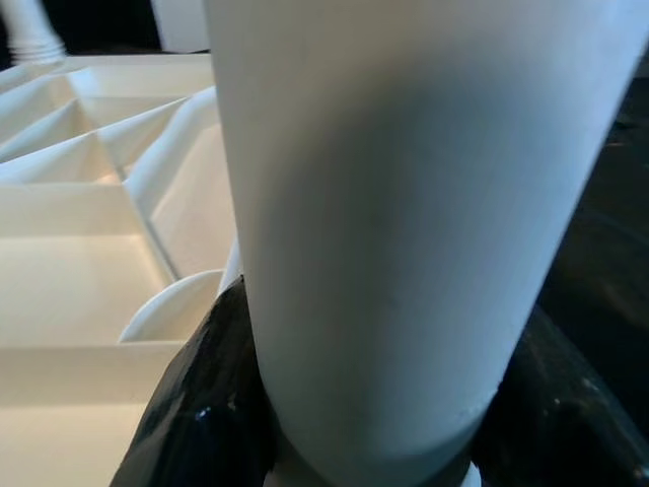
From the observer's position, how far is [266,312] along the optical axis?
2.11 inches

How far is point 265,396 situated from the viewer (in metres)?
0.060

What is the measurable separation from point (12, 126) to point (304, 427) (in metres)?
0.317

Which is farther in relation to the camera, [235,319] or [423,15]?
[235,319]

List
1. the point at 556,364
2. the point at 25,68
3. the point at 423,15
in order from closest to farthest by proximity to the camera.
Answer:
the point at 423,15 → the point at 556,364 → the point at 25,68

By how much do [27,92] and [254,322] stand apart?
372 mm

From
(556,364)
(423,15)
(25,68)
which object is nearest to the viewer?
(423,15)

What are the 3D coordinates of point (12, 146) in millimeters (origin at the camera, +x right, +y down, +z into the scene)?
(-166, -49, 215)

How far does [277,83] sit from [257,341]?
3.5 cm

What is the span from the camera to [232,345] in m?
0.061

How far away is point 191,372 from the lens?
0.058 metres

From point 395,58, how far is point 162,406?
0.053 metres

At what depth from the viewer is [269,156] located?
1.89 inches

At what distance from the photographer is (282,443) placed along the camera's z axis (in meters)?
0.063

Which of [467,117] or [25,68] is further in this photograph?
[25,68]

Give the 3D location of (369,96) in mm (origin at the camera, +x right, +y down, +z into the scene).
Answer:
(5, -14, 40)

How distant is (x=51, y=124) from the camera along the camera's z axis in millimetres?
230

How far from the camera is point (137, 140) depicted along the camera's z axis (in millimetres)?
225

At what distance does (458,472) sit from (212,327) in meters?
0.045

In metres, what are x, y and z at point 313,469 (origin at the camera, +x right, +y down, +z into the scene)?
(-0.001, 0.034, 0.060)

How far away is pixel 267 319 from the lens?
0.054m
